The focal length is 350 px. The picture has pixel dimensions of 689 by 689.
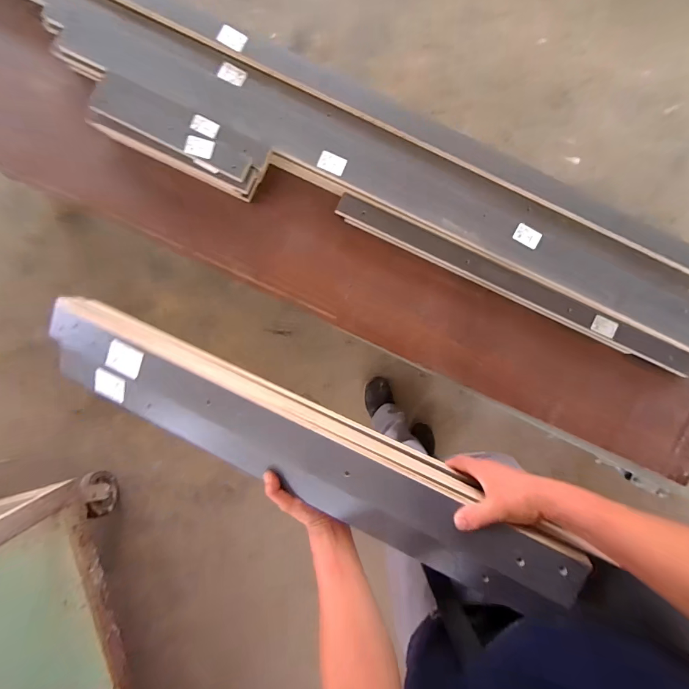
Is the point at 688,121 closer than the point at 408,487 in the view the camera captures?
No

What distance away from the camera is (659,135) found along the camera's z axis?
1.129 m

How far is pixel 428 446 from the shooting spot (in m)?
1.202

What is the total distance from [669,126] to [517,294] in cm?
88.5

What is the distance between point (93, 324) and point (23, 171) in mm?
607

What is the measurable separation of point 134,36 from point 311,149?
1.581ft

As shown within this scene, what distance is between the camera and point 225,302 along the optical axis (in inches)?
47.81

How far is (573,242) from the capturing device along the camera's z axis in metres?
0.811

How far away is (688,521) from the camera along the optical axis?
1235 millimetres

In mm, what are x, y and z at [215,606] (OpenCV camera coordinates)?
(-504, 1022, 1368)

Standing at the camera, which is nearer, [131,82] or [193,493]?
[131,82]

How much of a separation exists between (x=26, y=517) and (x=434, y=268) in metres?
1.257

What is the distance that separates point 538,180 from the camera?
0.834 m

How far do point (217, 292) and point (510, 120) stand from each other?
3.715ft

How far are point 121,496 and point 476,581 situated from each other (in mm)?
1389

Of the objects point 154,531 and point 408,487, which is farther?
point 154,531

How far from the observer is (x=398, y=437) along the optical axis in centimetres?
100.3

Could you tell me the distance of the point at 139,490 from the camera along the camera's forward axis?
1.363 metres

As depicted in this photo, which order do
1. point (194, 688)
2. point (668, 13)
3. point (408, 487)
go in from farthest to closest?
point (194, 688)
point (668, 13)
point (408, 487)

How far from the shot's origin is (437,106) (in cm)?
117.3

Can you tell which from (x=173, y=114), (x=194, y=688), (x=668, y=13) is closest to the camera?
(x=173, y=114)

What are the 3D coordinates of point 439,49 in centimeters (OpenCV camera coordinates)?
(30.8, -95.5, 113.6)

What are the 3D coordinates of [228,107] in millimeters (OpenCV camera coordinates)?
(-273, -554, 821)
